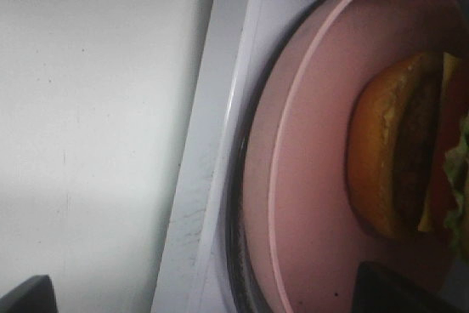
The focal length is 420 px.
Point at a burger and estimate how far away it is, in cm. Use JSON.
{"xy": [407, 150], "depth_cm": 22.7}
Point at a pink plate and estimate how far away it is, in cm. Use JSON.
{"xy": [309, 242], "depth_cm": 24.7}
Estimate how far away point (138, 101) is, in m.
0.212
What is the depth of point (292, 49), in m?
0.178
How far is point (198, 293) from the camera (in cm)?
19.5
